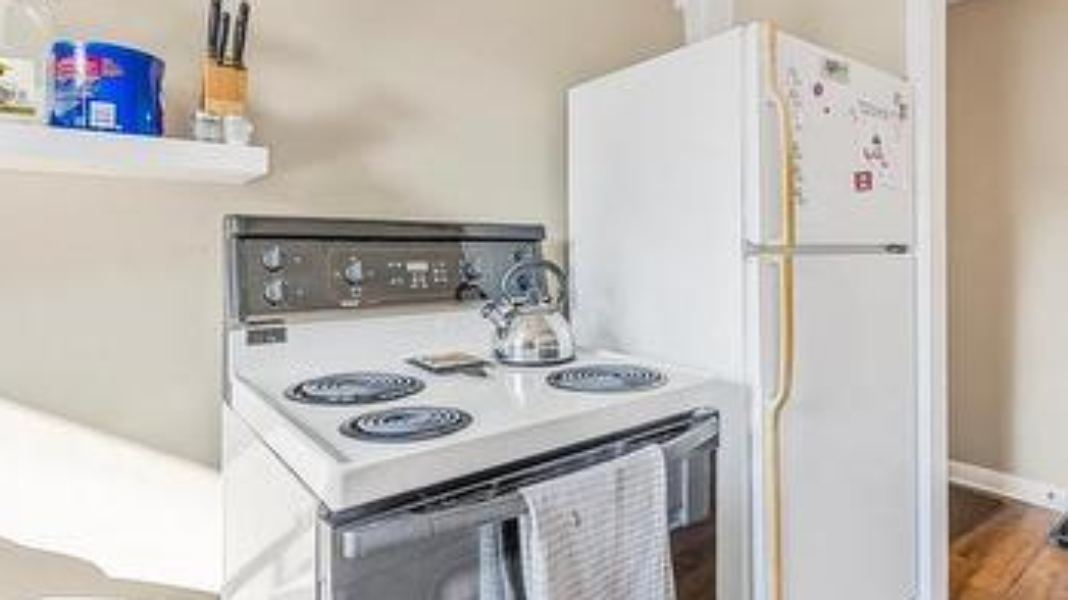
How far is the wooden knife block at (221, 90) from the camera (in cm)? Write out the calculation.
Edge pixels: (219, 61), (219, 116)
True size ≈ 10.8 cm
Apparent size = 116 − 61 = 55 px
Focal length ≈ 630 px
Depth = focal length × true size ÷ apparent size = 630 × 10.8 ÷ 55 = 123.7 cm
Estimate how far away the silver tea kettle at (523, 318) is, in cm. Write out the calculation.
Edge pixels: (528, 257), (528, 367)
True size ≈ 25.3 cm
Apparent size = 367 − 257 = 110 px
Depth = focal length × true size ÷ apparent size = 630 × 25.3 ÷ 110 = 144.9 cm
